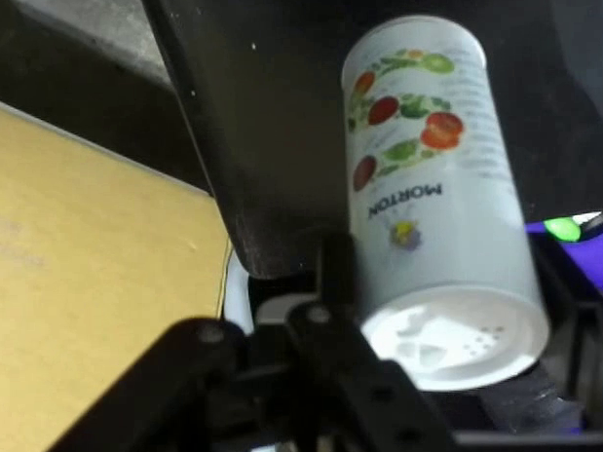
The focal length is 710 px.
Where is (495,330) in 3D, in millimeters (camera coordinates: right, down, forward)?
(40, 22, 149)

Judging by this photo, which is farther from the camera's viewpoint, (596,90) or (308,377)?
(596,90)

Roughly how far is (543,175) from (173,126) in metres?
0.859

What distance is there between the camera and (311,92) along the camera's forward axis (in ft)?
1.000

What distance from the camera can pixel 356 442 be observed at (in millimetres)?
91

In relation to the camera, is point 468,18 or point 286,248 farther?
point 286,248

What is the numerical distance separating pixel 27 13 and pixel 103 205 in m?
0.503

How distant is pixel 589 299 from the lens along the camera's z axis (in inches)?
5.26

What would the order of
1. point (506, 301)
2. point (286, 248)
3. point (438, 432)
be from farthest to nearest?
point (286, 248)
point (506, 301)
point (438, 432)

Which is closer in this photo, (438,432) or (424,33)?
(438,432)

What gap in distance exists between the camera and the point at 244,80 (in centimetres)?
29.9

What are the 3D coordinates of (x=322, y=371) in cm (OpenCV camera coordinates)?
(0.3, 2.1, 10.5)

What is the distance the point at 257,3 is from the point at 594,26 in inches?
5.39

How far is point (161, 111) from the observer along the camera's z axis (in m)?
1.108

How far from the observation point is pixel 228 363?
0.371ft

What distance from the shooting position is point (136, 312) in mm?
566

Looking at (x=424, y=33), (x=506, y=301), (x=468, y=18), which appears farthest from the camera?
(x=468, y=18)

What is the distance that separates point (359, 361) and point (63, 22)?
40.21 inches

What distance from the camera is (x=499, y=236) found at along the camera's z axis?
15.0 cm

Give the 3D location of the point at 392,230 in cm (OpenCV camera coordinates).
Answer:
(2.0, 0.1, 15.4)

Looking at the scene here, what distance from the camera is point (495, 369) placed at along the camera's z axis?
0.160 m

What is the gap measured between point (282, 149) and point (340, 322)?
20.7cm
